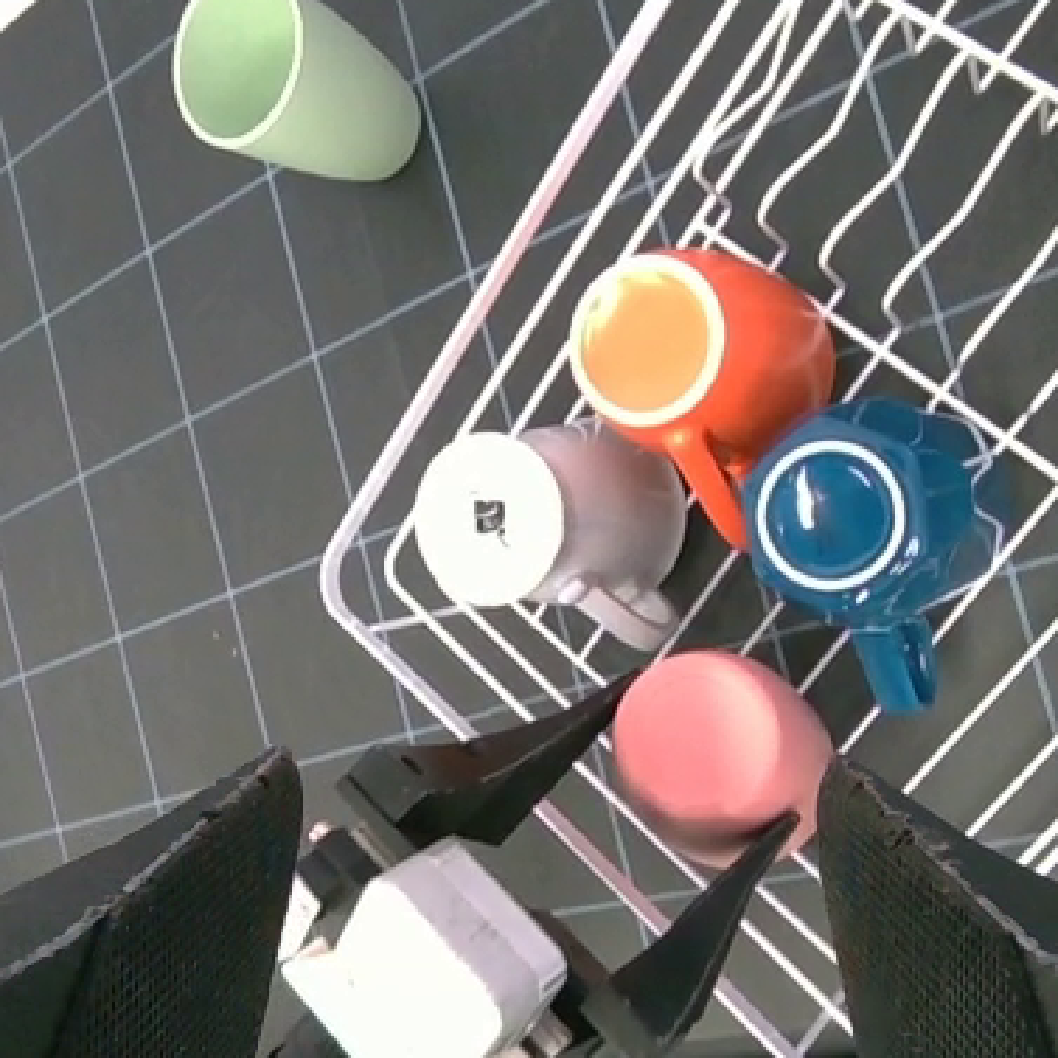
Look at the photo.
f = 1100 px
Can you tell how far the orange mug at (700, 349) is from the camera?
Approximately 0.369 meters.
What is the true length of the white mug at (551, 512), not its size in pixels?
Approximately 0.115 meters.
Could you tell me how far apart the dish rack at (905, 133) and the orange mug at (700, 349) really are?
Approximately 0.171 meters.
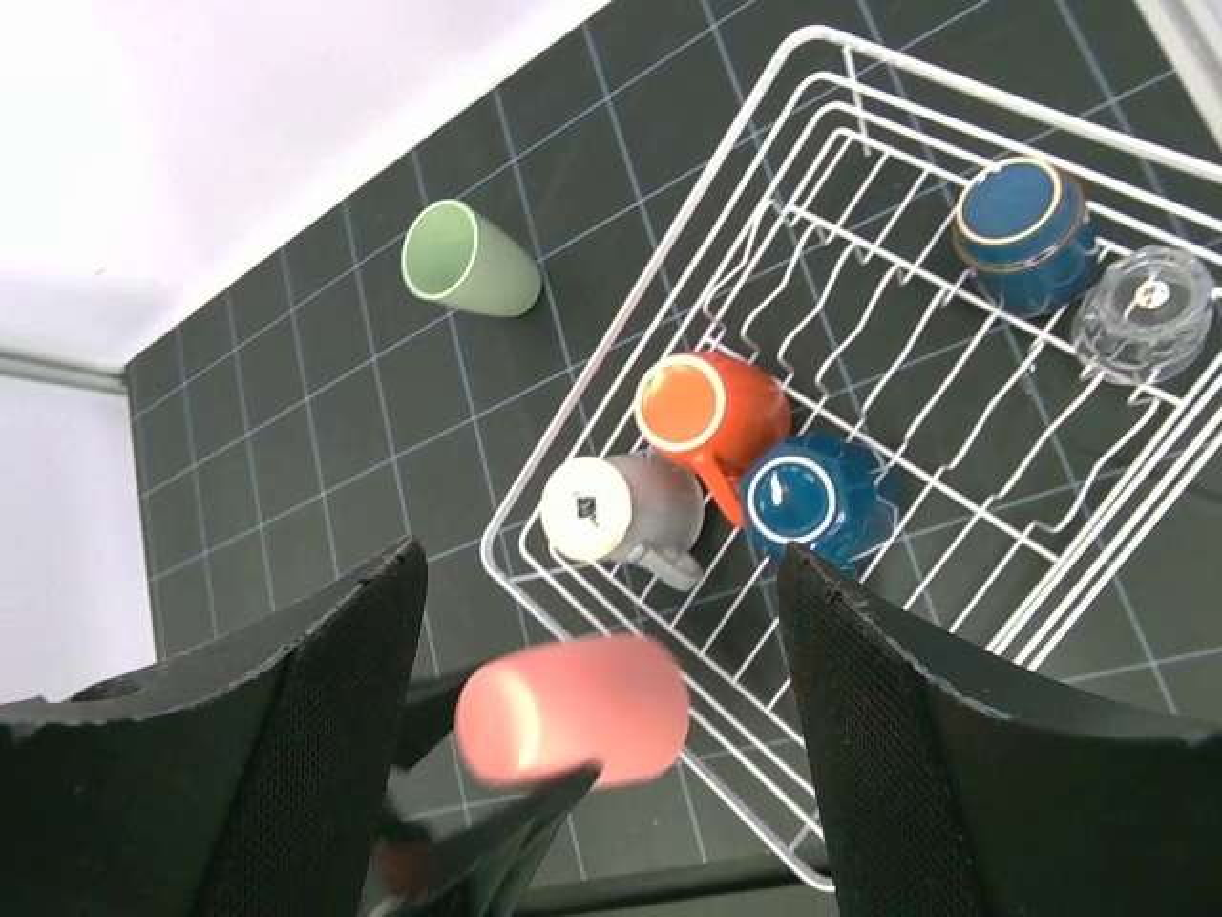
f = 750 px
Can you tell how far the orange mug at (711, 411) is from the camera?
Approximately 0.434 meters.
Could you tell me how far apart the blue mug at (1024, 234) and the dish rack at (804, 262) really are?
Approximately 0.185 meters.
